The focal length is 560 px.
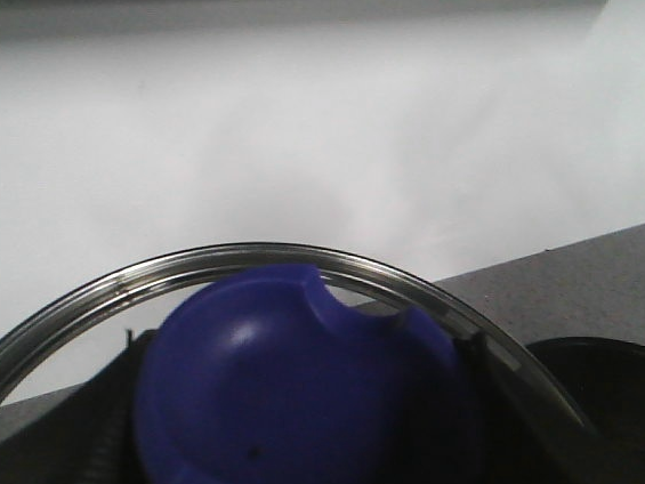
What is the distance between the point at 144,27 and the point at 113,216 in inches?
4.68

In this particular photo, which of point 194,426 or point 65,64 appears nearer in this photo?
point 194,426

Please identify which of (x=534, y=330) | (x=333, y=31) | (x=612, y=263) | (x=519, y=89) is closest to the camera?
(x=333, y=31)

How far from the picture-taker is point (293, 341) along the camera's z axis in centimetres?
10.1

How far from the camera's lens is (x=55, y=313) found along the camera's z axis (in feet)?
0.524

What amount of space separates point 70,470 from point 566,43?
470 millimetres

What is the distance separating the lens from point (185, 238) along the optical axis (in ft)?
1.268

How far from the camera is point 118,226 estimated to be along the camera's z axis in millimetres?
358

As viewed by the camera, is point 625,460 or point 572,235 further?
point 572,235

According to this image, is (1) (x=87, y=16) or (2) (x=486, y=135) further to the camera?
(2) (x=486, y=135)

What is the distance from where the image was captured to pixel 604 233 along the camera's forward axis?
63.8cm

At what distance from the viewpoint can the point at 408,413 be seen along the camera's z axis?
95 mm

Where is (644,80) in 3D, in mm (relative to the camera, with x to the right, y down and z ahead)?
(287, -145, 507)

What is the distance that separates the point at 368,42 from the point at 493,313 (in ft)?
0.936

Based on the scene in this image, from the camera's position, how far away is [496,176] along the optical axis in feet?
1.626

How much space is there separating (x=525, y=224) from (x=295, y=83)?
0.311 m

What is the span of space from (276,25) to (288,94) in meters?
0.045

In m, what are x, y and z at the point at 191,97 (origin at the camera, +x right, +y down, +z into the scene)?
(-0.078, -0.086, 0.329)

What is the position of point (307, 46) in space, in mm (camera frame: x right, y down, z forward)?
(-9, -121, 343)

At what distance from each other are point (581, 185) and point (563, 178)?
1.27 inches

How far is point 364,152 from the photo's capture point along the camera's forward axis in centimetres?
41.3

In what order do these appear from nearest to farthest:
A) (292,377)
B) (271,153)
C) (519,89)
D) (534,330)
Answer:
1. (292,377)
2. (271,153)
3. (519,89)
4. (534,330)

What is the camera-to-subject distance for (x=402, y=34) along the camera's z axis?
1.213 ft
